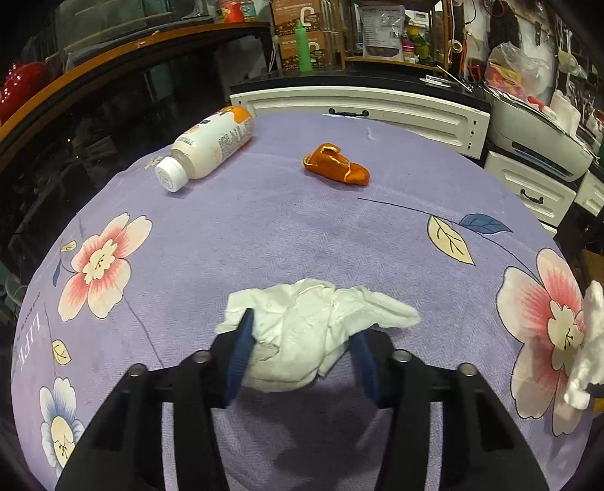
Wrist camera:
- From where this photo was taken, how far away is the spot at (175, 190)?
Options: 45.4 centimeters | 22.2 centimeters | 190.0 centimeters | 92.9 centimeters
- 22.2 centimeters
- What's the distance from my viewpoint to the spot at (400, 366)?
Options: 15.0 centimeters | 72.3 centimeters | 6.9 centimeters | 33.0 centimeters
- 6.9 centimeters
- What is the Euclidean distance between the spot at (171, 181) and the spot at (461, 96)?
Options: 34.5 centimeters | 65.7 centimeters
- 65.7 centimeters
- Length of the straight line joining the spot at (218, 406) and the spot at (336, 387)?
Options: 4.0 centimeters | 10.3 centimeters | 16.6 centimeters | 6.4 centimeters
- 6.4 centimeters
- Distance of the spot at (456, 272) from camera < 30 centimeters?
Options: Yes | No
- Yes
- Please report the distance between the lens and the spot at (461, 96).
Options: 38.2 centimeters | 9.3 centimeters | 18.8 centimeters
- 38.2 centimeters
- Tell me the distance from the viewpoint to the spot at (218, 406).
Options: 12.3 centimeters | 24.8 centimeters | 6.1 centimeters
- 6.1 centimeters
